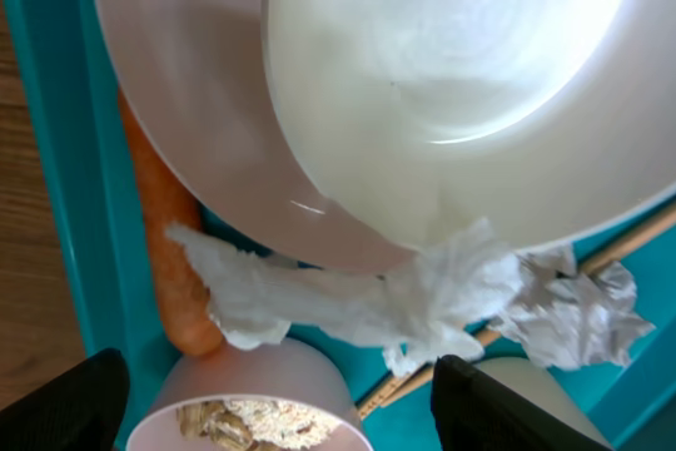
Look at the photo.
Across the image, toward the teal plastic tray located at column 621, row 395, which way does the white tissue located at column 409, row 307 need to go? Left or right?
right
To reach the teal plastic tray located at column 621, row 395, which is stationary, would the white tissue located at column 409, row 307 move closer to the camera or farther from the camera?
farther
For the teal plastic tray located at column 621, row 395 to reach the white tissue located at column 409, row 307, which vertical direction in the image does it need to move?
up
